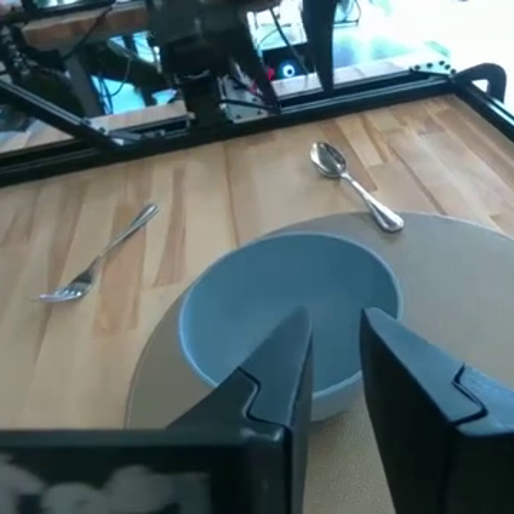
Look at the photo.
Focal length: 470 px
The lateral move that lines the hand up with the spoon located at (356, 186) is 5.1 cm to the right.
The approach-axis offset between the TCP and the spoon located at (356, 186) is 41.9 cm.
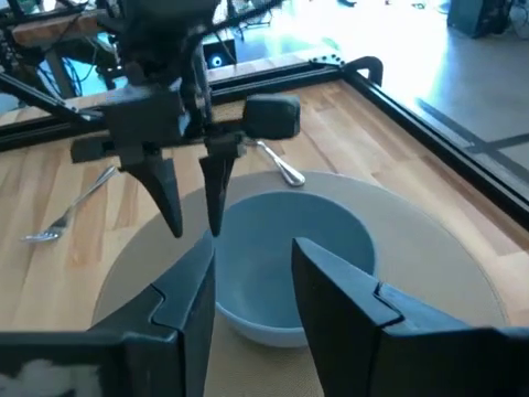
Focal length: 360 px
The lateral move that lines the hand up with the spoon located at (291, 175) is 7.4 cm to the right.
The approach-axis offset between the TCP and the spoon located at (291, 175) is 36.4 cm.
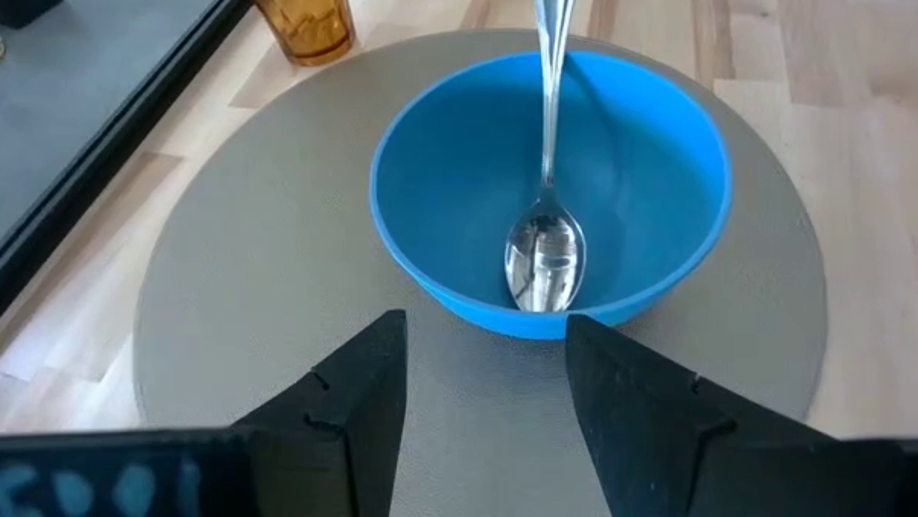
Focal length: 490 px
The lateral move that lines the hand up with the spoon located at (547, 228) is 3.9 cm to the right.
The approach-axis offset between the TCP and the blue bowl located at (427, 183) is 14.9 cm.
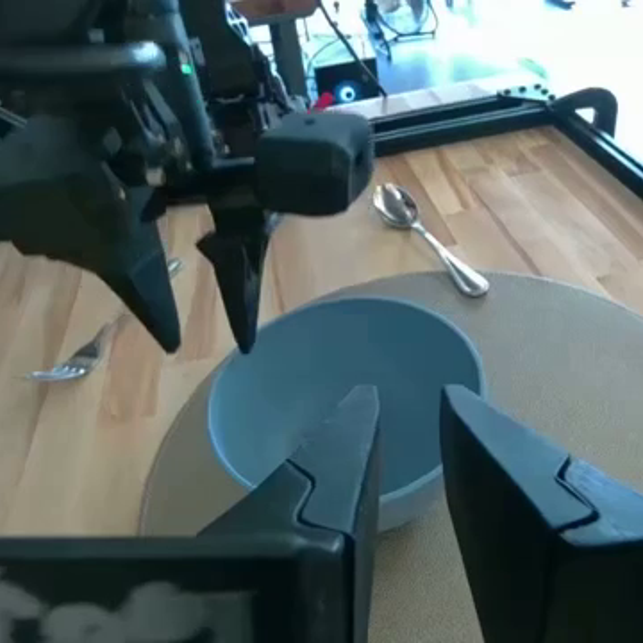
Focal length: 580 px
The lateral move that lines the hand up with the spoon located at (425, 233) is 4.4 cm to the right.
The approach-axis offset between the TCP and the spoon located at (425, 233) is 43.1 cm.
